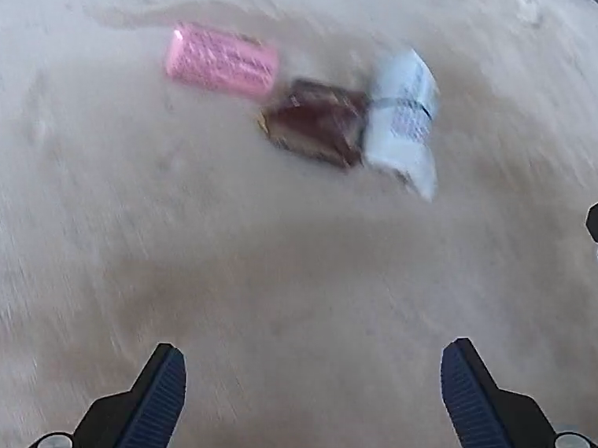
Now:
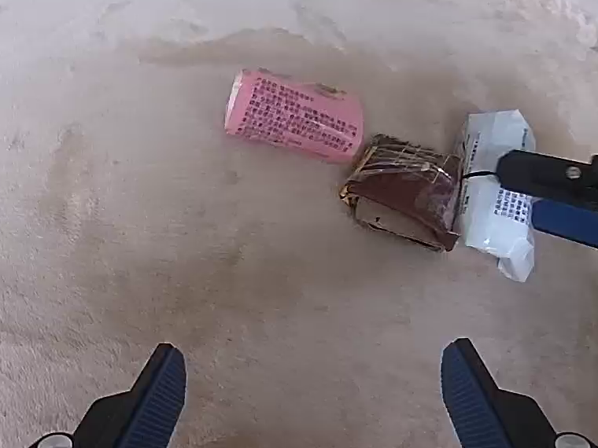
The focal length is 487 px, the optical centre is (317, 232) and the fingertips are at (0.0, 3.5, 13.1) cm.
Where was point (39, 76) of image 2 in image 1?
[17, 36]
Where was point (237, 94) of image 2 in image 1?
[175, 44]
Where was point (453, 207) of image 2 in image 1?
[357, 131]
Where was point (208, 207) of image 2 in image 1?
[147, 128]
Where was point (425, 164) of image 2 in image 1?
[333, 98]
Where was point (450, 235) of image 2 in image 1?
[353, 152]
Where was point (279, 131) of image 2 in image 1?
[207, 71]
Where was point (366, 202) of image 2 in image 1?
[278, 126]
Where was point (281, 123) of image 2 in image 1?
[209, 65]
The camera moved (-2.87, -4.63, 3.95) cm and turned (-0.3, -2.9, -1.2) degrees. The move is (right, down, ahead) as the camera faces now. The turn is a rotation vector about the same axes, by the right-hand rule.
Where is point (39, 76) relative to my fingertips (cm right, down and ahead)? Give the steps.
Same point in image 1: (17, 36)
Lens distortion: too large to triangulate
Depth by eye ≈ 21.1 cm
Right of the camera ≈ -14.2 cm
Down from the camera ≈ -8.0 cm
Offset = (right, down, depth) - fingertips = (-14.2, -8.0, 21.1) - (0.0, 3.5, 13.1) = (-14.2, -11.5, 8.0) cm
Between the fingers? no
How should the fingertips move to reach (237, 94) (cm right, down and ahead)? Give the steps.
Same point in image 1: (175, 44)
Lens distortion: too large to triangulate
Depth by eye ≈ 20.7 cm
Right of the camera ≈ -3.5 cm
Down from the camera ≈ -6.1 cm
Offset = (right, down, depth) - fingertips = (-3.5, -6.1, 20.7) - (0.0, 3.5, 13.1) = (-3.5, -9.6, 7.6) cm
Between the fingers? no
